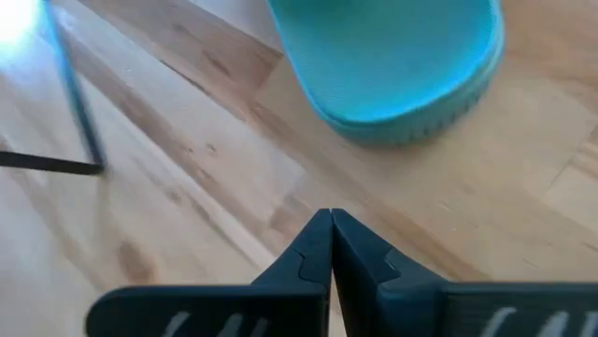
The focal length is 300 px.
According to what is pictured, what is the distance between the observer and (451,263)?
12.3cm

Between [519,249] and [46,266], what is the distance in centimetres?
28.6

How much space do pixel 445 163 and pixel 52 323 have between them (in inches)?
10.31

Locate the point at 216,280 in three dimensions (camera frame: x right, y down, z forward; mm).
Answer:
(-47, 59, 161)

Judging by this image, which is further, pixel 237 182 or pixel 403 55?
pixel 237 182

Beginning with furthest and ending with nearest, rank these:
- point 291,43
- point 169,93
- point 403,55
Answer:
point 169,93 > point 291,43 > point 403,55

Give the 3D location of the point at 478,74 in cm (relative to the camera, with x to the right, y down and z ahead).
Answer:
(5.9, -3.2, 10.2)

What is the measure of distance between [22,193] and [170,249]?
0.519 feet

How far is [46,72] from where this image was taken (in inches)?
9.89

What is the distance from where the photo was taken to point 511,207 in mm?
119

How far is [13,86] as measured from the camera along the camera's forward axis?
26.5 cm

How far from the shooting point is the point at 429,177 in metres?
0.132

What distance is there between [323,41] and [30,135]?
261 millimetres

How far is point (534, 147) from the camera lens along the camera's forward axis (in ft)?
0.392

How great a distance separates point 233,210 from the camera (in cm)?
16.5

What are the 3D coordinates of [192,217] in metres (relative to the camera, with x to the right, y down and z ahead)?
(-0.065, 0.028, 0.174)

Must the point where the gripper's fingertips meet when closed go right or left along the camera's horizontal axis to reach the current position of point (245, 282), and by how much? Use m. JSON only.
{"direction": "left", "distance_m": 0.041}

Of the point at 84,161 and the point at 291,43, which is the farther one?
the point at 84,161

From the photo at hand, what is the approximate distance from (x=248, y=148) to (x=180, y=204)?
54mm

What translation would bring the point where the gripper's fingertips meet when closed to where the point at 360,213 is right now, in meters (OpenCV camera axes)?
(0.015, 0.002, 0.031)

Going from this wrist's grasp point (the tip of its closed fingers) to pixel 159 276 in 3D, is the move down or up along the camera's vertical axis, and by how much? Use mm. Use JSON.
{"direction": "down", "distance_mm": 44}

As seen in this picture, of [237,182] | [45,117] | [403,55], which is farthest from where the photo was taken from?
[45,117]

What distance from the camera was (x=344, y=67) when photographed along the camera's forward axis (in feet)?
0.404

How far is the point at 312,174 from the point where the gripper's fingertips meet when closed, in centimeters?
4.6

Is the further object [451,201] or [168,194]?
[168,194]

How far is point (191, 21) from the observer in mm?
200

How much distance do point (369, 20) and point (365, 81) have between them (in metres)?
0.028
